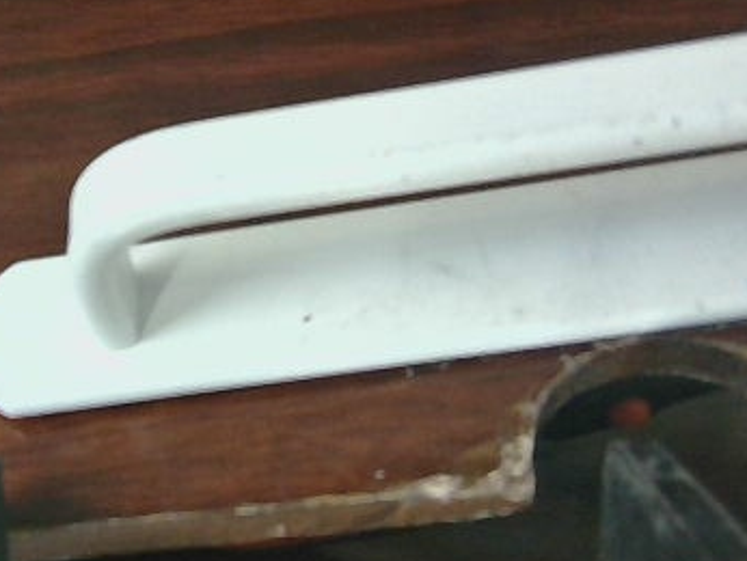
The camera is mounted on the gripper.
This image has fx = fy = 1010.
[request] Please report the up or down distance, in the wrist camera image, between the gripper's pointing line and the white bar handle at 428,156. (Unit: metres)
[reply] That's 0.050 m up, gripper frame.
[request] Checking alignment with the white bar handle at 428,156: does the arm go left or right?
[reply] My answer: right.
